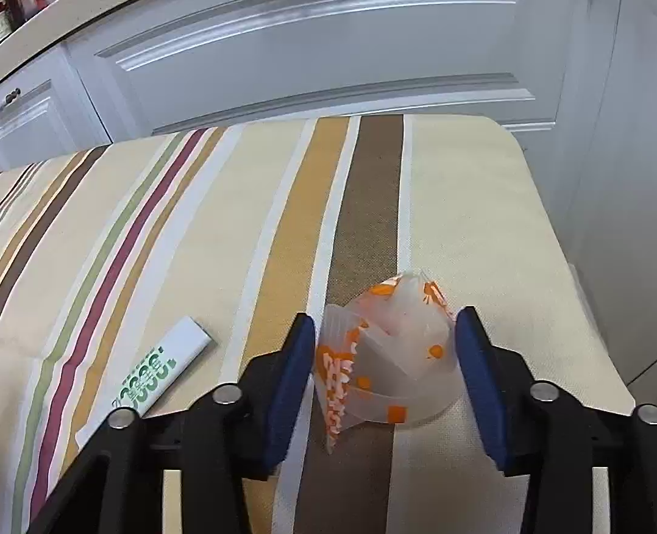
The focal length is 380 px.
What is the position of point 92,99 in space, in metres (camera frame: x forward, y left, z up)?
(0.491, 0.411, 0.262)

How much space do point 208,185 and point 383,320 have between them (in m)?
0.16

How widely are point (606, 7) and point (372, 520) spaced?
59.5 centimetres

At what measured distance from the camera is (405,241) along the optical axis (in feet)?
0.56

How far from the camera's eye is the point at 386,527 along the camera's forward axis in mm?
98

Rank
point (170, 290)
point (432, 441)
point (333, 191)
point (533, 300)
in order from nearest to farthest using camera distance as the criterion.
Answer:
point (432, 441), point (533, 300), point (170, 290), point (333, 191)

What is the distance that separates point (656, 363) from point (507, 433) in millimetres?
514

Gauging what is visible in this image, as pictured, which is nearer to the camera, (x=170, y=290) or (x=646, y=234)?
(x=170, y=290)

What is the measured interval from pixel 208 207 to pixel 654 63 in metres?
0.49

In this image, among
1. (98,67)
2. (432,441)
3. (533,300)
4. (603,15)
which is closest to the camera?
(432,441)

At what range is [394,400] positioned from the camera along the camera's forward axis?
111 millimetres

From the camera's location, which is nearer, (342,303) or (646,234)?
(342,303)

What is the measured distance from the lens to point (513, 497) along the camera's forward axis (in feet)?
0.31

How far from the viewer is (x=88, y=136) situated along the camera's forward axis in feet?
1.77

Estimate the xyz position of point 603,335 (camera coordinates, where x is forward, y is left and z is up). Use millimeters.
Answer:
(520, -472, -135)

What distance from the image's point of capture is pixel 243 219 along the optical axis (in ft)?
0.66

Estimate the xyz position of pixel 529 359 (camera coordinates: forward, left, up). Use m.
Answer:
(0.122, -0.073, -0.036)

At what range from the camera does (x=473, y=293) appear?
145 millimetres

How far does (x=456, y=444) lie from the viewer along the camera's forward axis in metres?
0.11

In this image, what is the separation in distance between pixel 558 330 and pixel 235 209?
175mm

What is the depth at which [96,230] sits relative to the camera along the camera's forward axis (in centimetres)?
23.0

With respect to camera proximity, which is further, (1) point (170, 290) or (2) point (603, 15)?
(2) point (603, 15)

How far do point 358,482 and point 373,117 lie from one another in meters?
0.22
